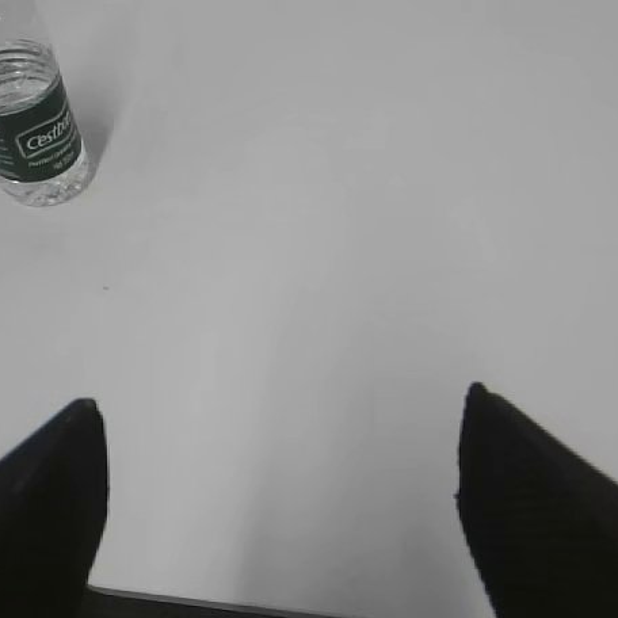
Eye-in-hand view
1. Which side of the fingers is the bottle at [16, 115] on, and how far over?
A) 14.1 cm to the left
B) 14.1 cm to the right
A)
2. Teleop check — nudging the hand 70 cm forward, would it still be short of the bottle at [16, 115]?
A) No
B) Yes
A)
